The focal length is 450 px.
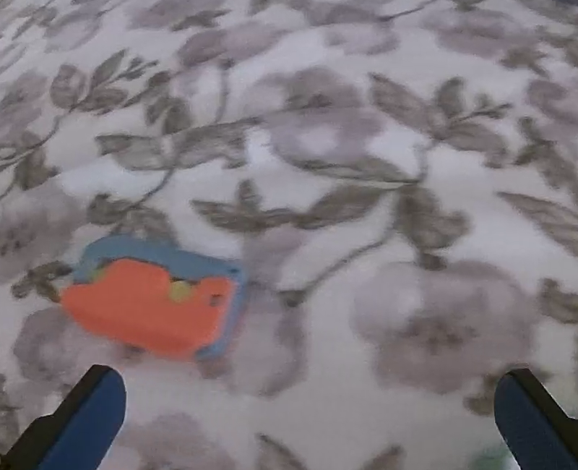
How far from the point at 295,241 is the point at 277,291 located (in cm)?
2.3

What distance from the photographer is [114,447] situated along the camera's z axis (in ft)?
0.502

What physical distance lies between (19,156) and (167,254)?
138 mm

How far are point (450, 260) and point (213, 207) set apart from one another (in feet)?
0.348

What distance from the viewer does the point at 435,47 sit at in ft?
0.779

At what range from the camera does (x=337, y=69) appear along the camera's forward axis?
0.233 meters

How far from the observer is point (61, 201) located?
0.208m

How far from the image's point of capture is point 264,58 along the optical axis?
0.793ft

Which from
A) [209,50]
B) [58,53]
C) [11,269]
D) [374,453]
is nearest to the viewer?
[374,453]

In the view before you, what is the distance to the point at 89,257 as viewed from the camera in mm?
172

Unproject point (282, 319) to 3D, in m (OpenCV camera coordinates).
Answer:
(-0.003, 0.033, 0.172)

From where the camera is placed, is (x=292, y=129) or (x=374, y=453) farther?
(x=292, y=129)

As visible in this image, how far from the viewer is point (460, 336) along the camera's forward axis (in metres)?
0.162

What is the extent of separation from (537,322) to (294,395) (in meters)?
0.104

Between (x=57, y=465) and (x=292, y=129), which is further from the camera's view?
(x=292, y=129)

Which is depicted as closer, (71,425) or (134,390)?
(71,425)

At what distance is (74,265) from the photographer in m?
0.192

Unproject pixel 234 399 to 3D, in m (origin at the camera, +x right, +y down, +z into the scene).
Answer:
(-0.021, 0.062, 0.160)

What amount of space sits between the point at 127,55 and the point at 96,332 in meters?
0.184

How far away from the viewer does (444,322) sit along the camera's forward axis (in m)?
0.165

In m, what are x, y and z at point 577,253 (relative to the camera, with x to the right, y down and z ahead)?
(0.131, 0.008, 0.172)

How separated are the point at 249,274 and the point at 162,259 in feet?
0.120

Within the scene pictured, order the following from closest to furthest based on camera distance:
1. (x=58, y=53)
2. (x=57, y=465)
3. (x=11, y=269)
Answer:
(x=57, y=465)
(x=11, y=269)
(x=58, y=53)
